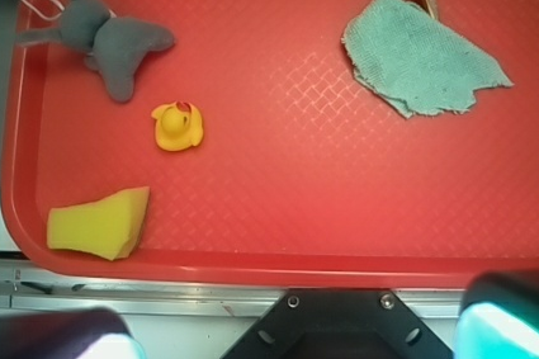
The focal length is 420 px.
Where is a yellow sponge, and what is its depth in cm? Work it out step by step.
Position in the image: (98, 223)
Edges: (47, 223), (142, 223)
Apparent size = 142 − 47 = 95 px
Real size ≈ 6.1 cm
Distance = focal length × real size ÷ apparent size = 420 × 6.1 ÷ 95 = 27.0 cm
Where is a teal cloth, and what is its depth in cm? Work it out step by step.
Position in the image: (416, 55)
Edges: (352, 20), (473, 103)
Apparent size = √((473 − 352)² + (103 − 20)²) = 147 px
Real size ≈ 10.1 cm
Distance = focal length × real size ÷ apparent size = 420 × 10.1 ÷ 147 = 28.9 cm
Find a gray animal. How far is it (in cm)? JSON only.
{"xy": [103, 39], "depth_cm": 25.5}
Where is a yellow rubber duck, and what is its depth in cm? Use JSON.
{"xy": [176, 126], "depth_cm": 26.2}
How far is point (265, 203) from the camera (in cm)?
27.8
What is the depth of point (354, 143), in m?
0.283
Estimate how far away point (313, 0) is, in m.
0.291
